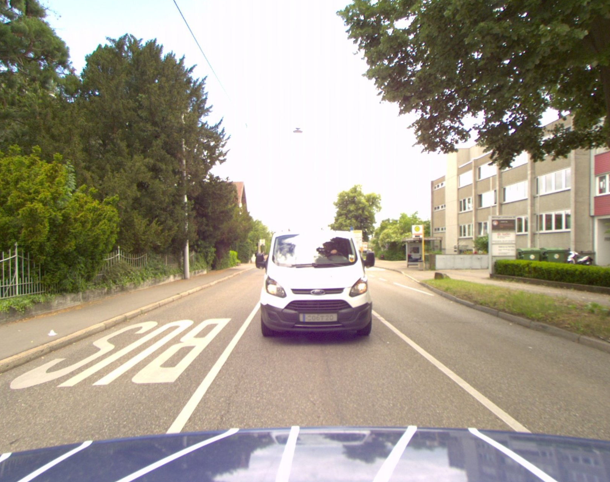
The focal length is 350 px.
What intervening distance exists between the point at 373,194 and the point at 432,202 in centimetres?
1514

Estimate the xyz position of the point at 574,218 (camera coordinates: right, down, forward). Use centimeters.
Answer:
(2019, -165, 2652)

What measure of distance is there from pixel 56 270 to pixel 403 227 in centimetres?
6360

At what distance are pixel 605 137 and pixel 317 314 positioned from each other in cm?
630

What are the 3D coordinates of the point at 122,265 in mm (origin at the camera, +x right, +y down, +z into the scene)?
(-6503, 890, 12096)

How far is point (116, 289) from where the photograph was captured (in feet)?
37.6

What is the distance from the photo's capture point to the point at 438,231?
52691 mm

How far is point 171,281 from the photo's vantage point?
16383 millimetres

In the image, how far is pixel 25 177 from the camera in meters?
8.10

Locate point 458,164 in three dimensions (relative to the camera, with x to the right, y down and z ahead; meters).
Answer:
(19.86, -9.79, 45.85)

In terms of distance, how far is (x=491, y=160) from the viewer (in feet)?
30.0

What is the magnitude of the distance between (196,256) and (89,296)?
11.4 meters

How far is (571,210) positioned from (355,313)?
2949 centimetres

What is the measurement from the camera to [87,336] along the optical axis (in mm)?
6664

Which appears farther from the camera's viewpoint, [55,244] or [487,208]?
[487,208]

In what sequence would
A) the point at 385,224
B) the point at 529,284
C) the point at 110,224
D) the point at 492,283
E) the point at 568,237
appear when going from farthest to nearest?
1. the point at 385,224
2. the point at 568,237
3. the point at 492,283
4. the point at 529,284
5. the point at 110,224

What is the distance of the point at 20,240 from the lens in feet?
24.7

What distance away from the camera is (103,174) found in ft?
45.4

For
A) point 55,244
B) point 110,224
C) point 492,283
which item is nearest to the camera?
point 55,244

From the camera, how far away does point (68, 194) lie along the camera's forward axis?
9916 millimetres

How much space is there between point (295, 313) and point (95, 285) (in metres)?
8.10

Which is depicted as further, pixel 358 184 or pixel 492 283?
pixel 358 184

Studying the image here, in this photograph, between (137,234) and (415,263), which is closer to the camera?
(137,234)
